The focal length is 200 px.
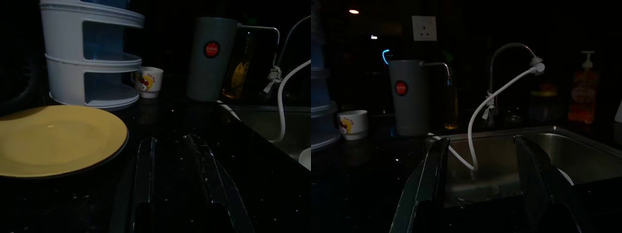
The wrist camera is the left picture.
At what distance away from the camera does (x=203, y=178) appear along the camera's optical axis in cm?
7.4

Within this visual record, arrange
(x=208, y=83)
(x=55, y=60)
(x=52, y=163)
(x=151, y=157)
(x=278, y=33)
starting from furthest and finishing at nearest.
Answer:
1. (x=208, y=83)
2. (x=278, y=33)
3. (x=55, y=60)
4. (x=52, y=163)
5. (x=151, y=157)

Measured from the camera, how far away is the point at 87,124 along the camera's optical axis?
370 mm

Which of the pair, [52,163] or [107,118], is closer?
[52,163]

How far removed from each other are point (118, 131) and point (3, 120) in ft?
0.631

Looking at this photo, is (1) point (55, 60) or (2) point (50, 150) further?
(1) point (55, 60)

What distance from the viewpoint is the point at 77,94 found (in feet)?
1.426

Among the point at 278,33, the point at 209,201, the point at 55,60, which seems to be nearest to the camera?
the point at 209,201

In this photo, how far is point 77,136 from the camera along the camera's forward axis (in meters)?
0.329

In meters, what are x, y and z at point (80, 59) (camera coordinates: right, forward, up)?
(-0.160, 0.406, 0.116)

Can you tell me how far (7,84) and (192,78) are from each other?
462 mm

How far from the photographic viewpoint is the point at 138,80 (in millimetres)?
581

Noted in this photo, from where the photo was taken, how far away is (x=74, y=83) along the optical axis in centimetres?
42.6

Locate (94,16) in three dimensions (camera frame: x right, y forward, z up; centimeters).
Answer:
(-12.3, 38.3, 19.3)

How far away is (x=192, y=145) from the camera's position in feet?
0.312

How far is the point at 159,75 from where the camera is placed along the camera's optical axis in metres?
0.579

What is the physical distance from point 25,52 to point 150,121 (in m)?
0.268

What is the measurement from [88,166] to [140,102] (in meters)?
0.327

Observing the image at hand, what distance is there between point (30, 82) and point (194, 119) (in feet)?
1.164

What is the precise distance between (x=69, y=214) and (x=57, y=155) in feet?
0.329

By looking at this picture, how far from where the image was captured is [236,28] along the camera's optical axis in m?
0.541

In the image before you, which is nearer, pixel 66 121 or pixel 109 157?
pixel 109 157

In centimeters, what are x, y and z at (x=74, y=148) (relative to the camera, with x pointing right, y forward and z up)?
(-12.5, 29.6, -5.0)
